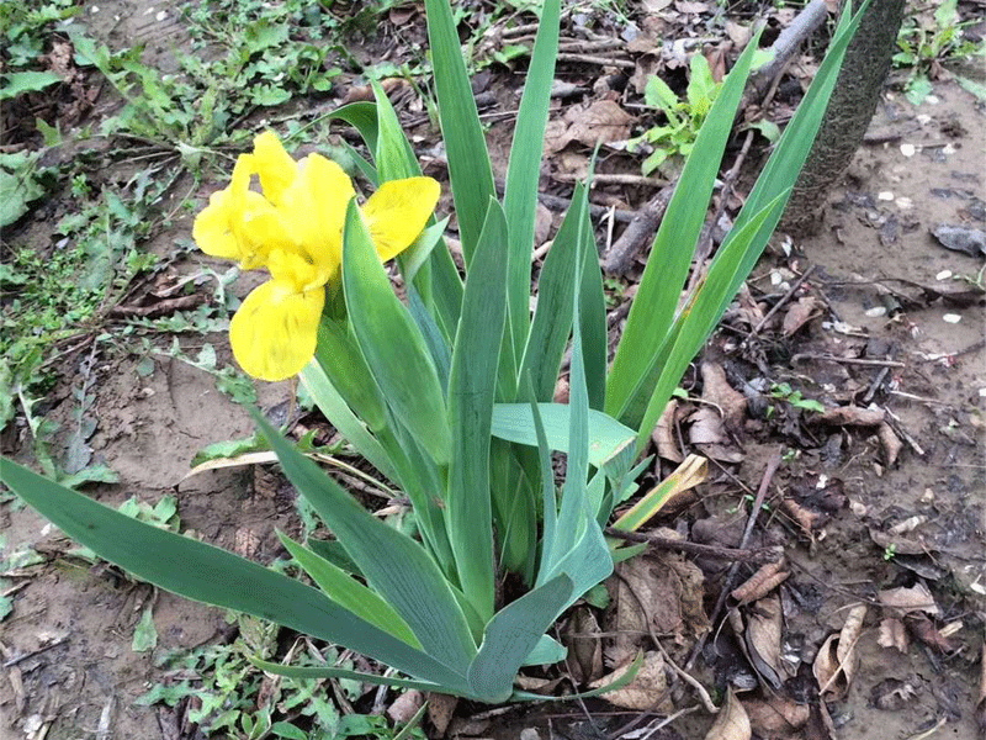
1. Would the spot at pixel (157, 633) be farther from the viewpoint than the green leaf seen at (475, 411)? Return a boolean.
True
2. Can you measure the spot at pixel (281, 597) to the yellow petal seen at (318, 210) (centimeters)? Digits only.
22.1
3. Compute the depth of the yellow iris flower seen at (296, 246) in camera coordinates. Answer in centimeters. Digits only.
63.8
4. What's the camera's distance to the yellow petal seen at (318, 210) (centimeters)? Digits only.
63.6
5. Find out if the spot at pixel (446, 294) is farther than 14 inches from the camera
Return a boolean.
True
